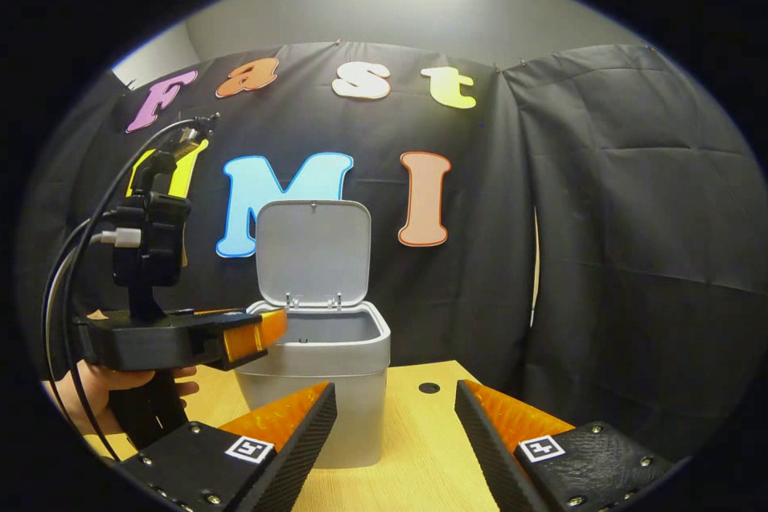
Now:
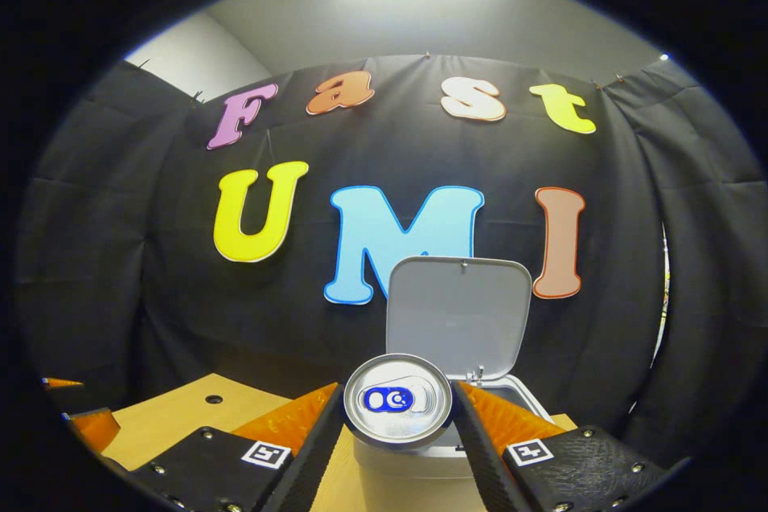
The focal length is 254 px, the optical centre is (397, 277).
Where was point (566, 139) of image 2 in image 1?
[442, 113]
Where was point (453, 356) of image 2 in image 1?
[313, 286]
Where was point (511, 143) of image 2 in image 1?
[388, 117]
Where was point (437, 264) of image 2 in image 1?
[291, 207]
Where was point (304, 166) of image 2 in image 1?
[205, 142]
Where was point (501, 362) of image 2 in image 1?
[356, 289]
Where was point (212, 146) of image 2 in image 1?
[130, 130]
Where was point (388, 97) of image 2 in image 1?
[288, 80]
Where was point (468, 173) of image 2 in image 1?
[345, 142]
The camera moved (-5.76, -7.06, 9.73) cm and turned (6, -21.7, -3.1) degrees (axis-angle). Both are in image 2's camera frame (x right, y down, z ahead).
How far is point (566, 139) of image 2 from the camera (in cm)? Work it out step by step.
In image 1: (442, 113)
Lens distortion: too large to triangulate
Depth by eye ≈ 48.7 cm
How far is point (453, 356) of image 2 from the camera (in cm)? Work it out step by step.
In image 1: (313, 286)
Lens distortion: too large to triangulate
Depth by eye ≈ 33.4 cm
